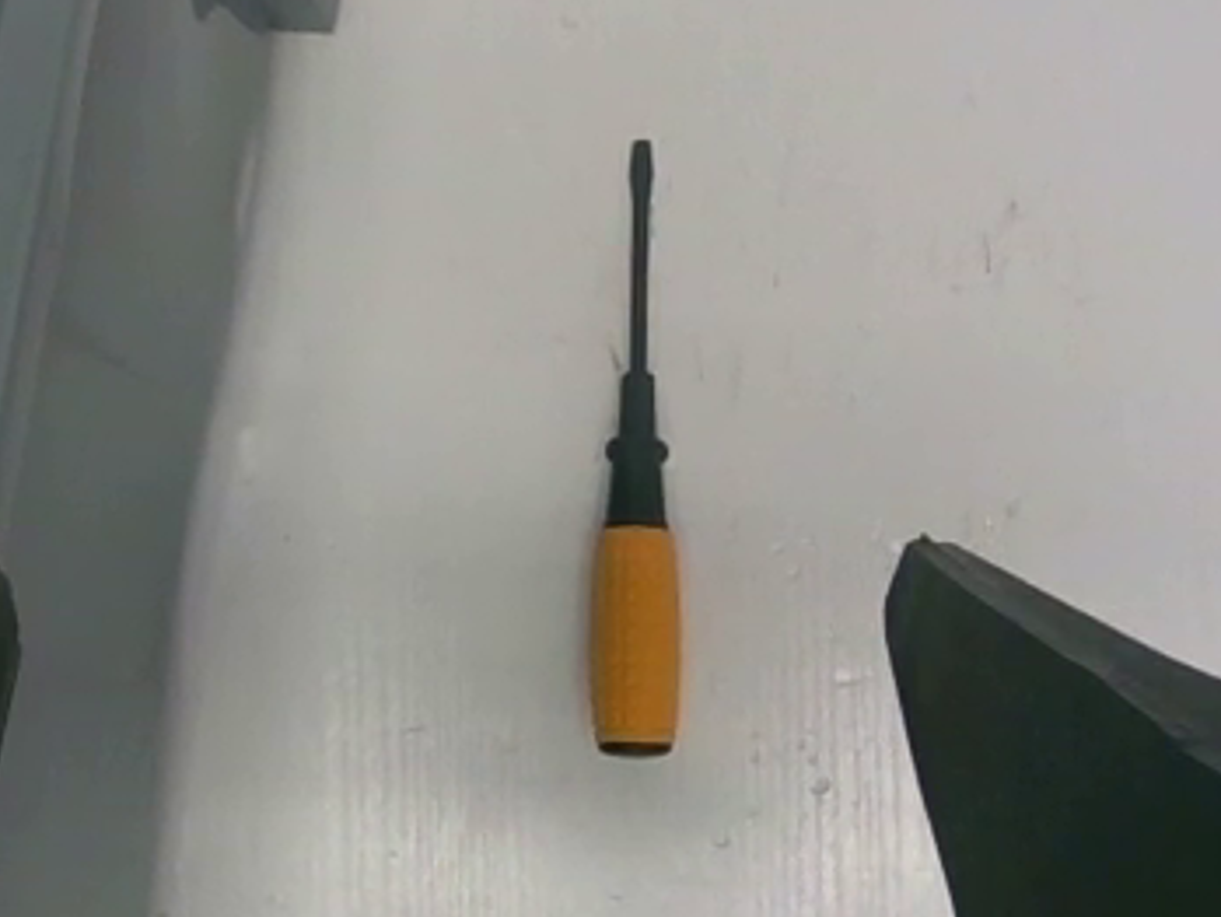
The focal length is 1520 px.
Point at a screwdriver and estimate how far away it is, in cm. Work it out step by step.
Location: (634, 579)
Edges: (636, 145), (636, 754)
Span in pixels = 754 - 145 = 609 px
Actual span ≈ 16.0 cm
Depth = focal length * actual span / span in pixels = 1520 * 16.0 / 609 = 39.9 cm
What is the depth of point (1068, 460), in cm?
38.3
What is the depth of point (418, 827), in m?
0.38
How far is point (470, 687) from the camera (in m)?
0.39
